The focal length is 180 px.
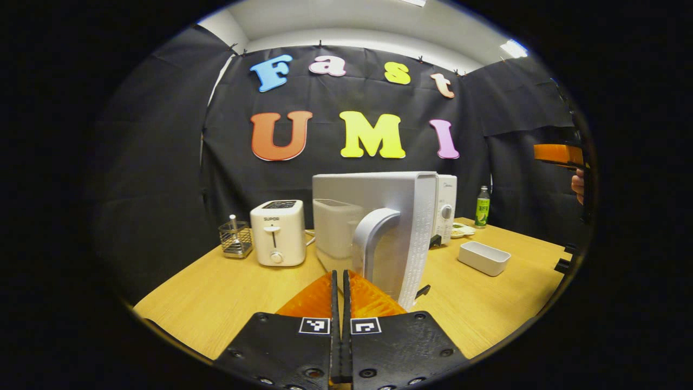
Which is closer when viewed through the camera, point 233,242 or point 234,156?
point 233,242

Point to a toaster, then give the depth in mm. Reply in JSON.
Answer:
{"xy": [278, 233], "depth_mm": 362}

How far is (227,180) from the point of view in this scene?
2.331 ft

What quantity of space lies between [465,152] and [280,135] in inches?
44.76

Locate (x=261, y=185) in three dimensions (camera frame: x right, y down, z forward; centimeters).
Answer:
(-40.0, -6.7, 75.7)

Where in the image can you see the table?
(216, 303)

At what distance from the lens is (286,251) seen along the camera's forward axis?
1.218 feet

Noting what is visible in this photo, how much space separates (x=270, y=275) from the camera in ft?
1.082

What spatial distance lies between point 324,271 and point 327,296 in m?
0.296

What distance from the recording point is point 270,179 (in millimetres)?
766

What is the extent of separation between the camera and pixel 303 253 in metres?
0.415

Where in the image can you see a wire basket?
(236,239)

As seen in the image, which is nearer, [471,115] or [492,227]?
[492,227]

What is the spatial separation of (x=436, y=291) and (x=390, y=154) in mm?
777

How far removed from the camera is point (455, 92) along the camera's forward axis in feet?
2.923

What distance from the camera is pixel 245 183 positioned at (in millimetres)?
736

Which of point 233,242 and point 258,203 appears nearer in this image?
point 233,242

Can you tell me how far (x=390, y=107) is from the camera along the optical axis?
859 mm

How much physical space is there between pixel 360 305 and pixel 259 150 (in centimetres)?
85.2

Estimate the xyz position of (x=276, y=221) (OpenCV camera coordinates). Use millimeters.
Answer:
(-151, 59, 361)
